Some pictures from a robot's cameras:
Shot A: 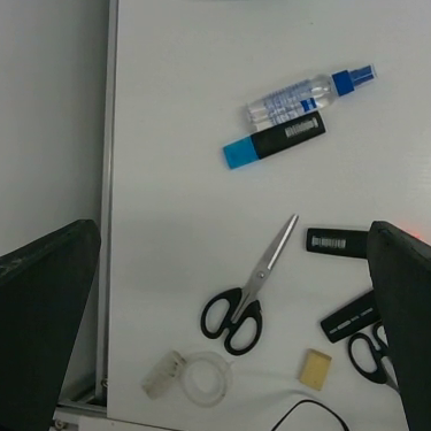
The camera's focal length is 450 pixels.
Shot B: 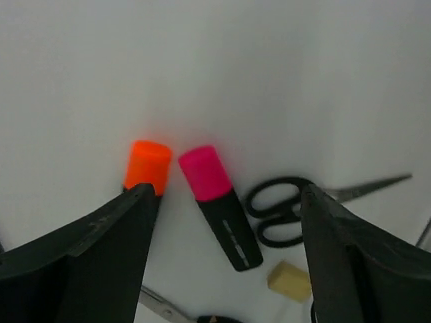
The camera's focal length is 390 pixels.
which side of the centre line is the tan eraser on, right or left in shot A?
right
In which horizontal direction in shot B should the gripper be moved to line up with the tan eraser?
right
